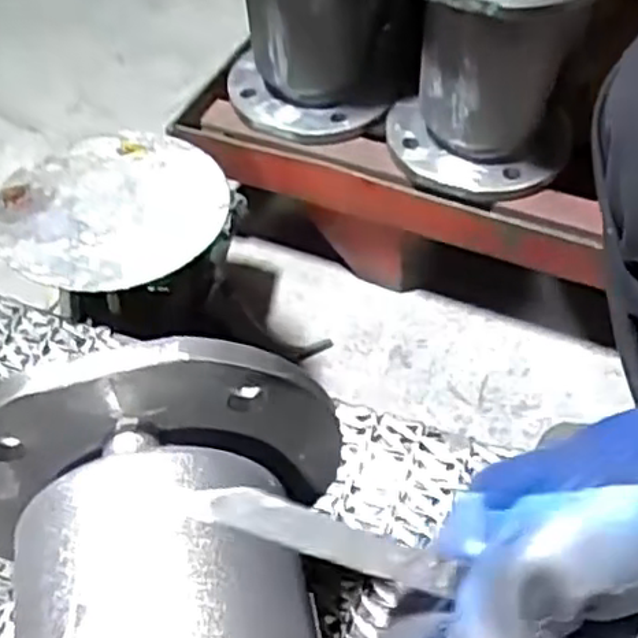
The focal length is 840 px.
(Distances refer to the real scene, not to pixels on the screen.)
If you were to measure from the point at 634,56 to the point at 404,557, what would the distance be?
0.988 feet

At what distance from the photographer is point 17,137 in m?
1.08

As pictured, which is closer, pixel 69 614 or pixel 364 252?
pixel 69 614

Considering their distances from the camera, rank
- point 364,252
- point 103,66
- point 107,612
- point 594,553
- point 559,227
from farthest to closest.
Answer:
point 103,66
point 364,252
point 559,227
point 107,612
point 594,553

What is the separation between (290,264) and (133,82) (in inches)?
14.10

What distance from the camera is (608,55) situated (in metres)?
0.97

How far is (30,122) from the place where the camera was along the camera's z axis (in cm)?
112.0

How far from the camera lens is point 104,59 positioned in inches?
43.53

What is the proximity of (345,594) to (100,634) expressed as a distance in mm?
198

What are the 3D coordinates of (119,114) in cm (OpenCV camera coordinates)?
(-23.8, -24.5, 103.9)

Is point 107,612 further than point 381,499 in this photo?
No

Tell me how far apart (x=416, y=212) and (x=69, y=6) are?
1.936ft

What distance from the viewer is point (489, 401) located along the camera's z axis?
30.97 inches

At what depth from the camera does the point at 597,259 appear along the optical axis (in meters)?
0.72

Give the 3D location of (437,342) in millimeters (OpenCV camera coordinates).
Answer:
(119, 24, 845)

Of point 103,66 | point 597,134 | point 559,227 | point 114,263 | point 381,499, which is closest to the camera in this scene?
point 597,134

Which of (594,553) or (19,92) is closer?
(594,553)

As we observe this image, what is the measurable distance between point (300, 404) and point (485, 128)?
0.48 metres

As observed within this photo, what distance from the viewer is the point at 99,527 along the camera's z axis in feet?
1.05

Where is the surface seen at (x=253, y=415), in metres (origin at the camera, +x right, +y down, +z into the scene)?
(-0.029, 0.043, 0.376)

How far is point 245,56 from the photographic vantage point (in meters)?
0.89

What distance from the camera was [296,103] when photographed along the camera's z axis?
0.86 metres

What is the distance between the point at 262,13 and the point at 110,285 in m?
0.36
